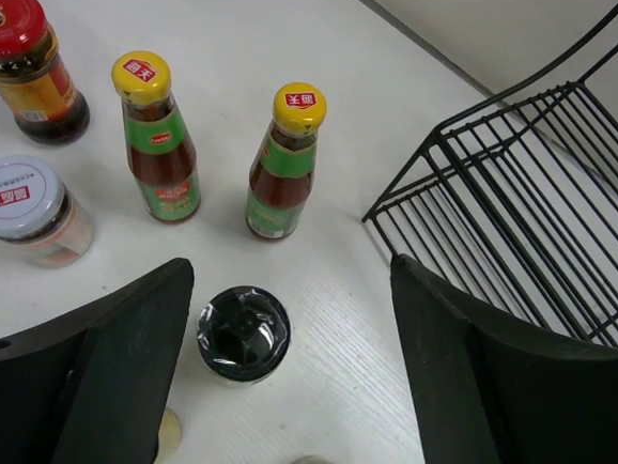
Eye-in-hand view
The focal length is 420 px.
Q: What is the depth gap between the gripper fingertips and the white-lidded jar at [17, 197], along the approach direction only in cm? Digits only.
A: 11.7
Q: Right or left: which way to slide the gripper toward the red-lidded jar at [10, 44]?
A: left
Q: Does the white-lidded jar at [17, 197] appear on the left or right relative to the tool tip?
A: left
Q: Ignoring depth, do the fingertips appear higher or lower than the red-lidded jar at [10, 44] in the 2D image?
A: lower
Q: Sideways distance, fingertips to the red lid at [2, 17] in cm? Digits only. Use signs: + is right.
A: -21.6
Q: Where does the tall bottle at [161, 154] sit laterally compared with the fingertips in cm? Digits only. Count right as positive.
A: -9.5
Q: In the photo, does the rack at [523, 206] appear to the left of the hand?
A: nope
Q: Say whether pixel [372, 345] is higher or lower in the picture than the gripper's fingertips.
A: lower
